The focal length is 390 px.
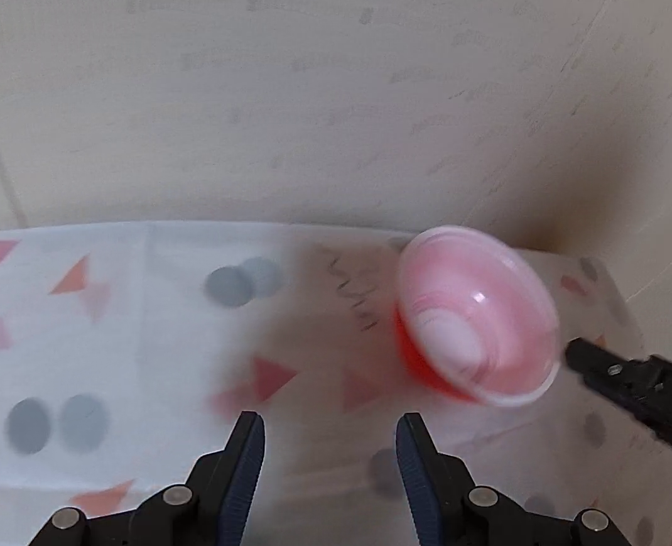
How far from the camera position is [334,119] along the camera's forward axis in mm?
238

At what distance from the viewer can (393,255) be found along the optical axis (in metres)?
0.286

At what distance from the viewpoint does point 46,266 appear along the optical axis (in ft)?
0.664

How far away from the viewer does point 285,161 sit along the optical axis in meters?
0.256

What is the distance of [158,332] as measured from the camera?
201 mm

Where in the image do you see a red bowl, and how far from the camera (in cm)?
(477, 322), 26.8 cm

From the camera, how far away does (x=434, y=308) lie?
0.265m

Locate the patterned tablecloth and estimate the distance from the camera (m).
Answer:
(81, 335), 0.185 m

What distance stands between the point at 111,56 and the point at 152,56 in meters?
0.024

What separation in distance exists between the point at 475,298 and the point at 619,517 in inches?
8.57

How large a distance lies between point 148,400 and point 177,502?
0.419ft

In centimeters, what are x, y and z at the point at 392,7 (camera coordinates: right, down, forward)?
(3.2, -15.2, 17.9)

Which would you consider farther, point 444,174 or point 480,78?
point 444,174

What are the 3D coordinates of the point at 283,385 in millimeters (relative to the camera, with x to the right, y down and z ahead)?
(-29, 61, 203)

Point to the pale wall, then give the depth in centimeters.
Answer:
(333,71), 20.9 centimeters

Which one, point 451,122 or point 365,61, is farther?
point 451,122

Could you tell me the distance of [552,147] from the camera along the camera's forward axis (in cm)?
29.4

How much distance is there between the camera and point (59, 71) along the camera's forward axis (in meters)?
0.151

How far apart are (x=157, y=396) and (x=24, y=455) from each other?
3.39 inches

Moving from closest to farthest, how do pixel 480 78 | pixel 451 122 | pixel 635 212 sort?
pixel 480 78
pixel 451 122
pixel 635 212
